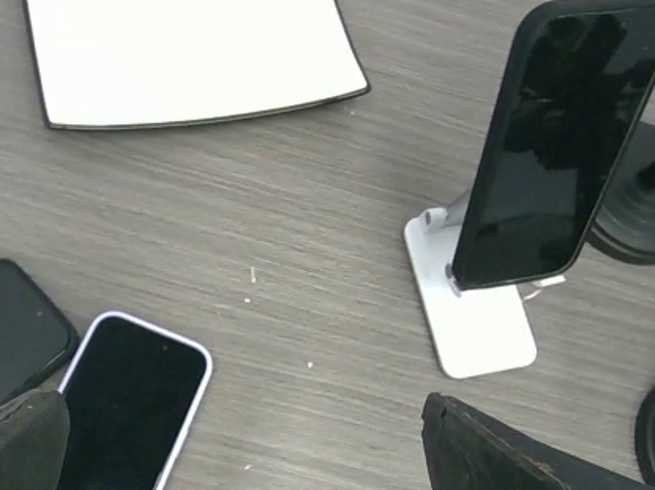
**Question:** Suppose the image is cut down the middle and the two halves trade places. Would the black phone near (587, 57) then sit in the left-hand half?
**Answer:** yes

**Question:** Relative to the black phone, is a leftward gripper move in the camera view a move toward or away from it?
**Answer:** away from

